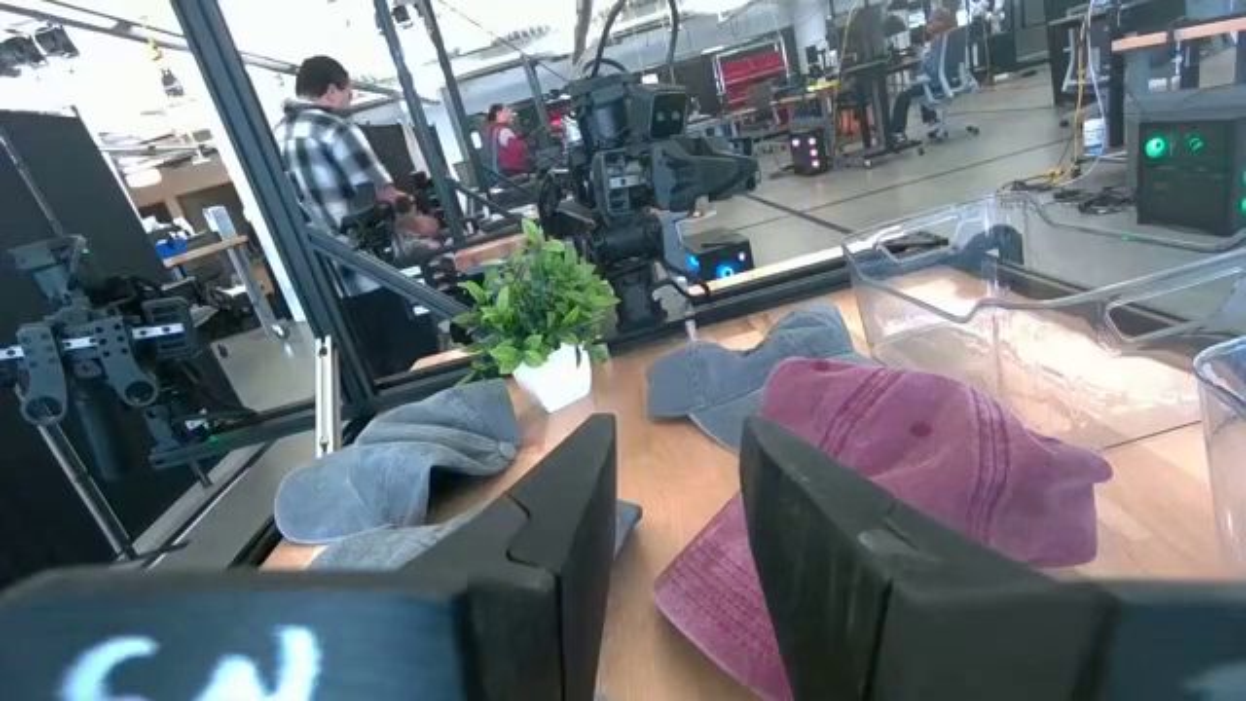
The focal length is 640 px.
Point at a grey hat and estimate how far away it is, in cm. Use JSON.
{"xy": [707, 378], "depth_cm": 51.9}
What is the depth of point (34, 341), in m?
0.69
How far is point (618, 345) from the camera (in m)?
0.76
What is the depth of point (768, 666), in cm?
26.9
